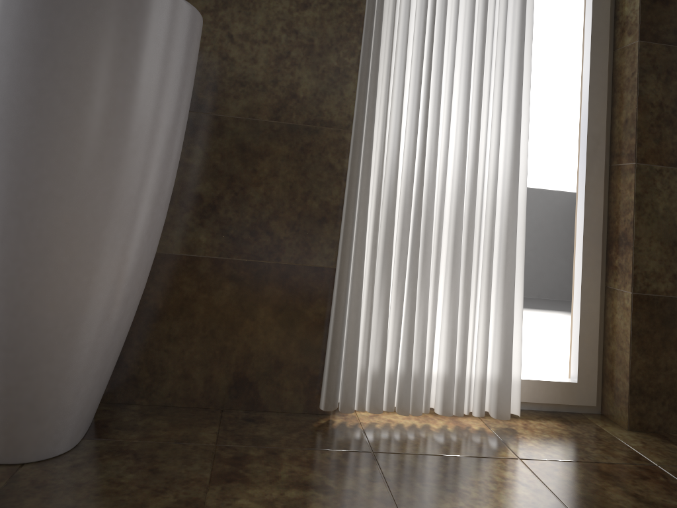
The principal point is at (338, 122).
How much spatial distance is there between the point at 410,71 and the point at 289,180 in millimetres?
436

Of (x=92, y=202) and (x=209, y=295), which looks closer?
(x=92, y=202)

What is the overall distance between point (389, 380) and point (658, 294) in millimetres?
789

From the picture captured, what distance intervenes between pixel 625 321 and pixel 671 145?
513mm

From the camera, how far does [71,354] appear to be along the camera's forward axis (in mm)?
1038

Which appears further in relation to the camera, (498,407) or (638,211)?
(638,211)

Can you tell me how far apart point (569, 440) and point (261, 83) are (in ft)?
3.86

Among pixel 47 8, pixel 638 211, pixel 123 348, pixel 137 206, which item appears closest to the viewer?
pixel 47 8

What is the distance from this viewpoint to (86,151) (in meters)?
1.02

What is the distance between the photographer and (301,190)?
147 cm

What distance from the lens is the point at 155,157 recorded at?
112 cm

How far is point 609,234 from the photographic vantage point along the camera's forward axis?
5.55 ft

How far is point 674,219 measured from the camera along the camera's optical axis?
63.2 inches

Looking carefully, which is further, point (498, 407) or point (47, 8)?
point (498, 407)

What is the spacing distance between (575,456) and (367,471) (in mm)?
522

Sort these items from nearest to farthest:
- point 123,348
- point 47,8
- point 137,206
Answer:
point 47,8 → point 137,206 → point 123,348

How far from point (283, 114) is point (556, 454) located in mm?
1031

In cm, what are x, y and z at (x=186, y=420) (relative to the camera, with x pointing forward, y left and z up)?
(130, 35, -68)

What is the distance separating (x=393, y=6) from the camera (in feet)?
5.04

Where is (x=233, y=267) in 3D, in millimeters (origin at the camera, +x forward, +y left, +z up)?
(1429, 262, -362)

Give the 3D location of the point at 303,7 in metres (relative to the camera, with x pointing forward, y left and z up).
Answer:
(1.53, 0.09, 0.31)

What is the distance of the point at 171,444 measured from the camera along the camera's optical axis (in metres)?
1.17

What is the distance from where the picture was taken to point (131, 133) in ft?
3.50
